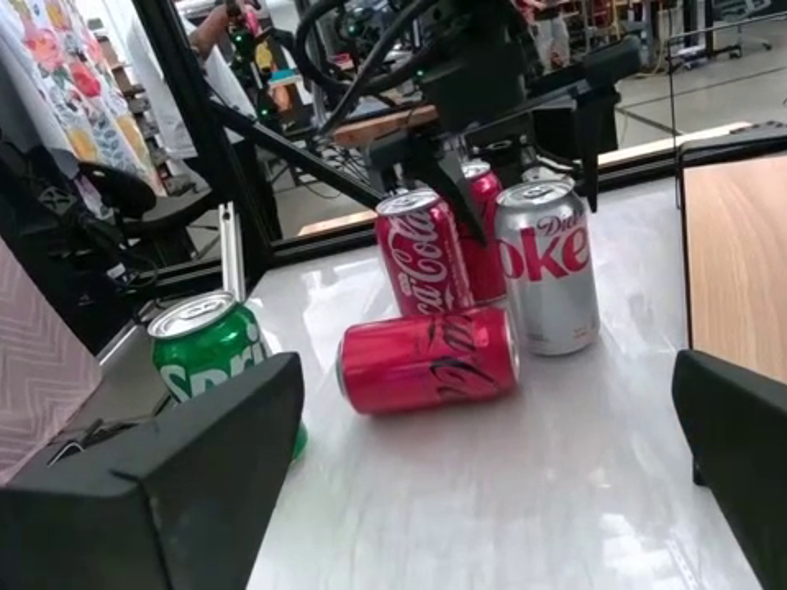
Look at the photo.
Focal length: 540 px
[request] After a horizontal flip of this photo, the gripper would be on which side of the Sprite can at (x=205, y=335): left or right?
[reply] left
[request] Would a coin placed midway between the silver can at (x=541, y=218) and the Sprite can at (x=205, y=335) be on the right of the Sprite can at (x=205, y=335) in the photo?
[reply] yes
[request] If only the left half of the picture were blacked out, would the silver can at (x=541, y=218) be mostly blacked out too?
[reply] no
